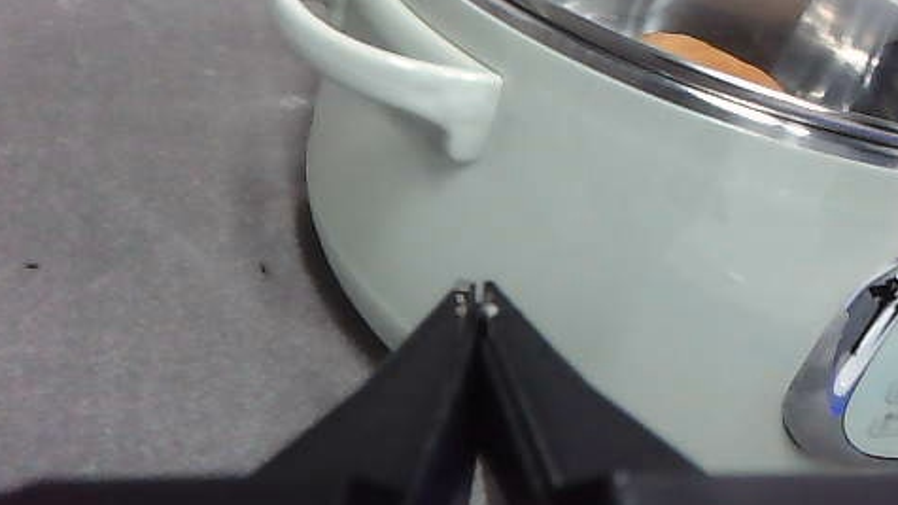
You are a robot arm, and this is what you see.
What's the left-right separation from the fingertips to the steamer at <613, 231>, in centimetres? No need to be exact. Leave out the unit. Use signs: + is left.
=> -3
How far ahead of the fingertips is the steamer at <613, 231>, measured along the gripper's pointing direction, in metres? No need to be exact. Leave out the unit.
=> 0.07
